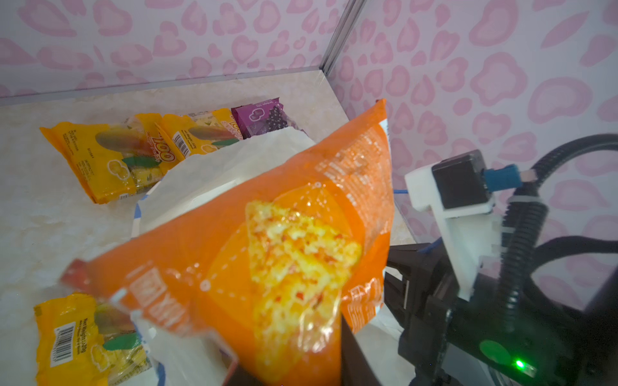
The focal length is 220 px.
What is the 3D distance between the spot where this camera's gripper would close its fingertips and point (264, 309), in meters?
0.042

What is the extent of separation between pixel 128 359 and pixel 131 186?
0.810ft

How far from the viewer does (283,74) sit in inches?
26.44

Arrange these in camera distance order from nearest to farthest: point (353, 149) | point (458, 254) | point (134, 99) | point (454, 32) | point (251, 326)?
point (251, 326)
point (353, 149)
point (458, 254)
point (454, 32)
point (134, 99)

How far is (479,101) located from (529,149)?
12.5 cm

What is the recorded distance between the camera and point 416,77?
54.0 cm

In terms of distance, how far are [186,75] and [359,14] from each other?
0.499 metres

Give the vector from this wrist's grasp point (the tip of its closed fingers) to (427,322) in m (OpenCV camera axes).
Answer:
(0.090, 0.034, 0.058)

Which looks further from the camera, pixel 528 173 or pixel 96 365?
pixel 96 365

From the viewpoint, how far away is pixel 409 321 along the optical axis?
0.560 ft

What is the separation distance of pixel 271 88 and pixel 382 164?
0.609 metres

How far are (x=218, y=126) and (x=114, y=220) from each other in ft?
0.819

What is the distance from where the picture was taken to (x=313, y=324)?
6.2cm

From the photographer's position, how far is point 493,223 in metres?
0.145

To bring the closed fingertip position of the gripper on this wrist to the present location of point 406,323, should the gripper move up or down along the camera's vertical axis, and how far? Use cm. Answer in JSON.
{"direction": "down", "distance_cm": 4.9}

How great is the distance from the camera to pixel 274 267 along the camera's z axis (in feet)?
0.205

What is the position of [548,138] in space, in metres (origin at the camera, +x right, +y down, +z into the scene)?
(0.443, -0.091, 0.386)

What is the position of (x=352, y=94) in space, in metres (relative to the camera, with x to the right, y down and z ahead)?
(0.171, -0.308, 0.722)

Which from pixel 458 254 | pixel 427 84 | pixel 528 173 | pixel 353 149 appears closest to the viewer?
pixel 353 149

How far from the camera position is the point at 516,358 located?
13.2cm

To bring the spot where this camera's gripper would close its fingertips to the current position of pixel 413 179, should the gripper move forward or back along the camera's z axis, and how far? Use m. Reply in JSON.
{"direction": "forward", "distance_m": 0.065}

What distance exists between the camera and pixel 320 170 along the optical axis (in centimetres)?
8.1

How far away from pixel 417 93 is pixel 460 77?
0.097m

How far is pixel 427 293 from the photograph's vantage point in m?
0.169

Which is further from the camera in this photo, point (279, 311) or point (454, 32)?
point (454, 32)

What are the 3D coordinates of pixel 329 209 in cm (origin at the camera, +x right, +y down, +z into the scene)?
(1.0, 0.5, 7.5)
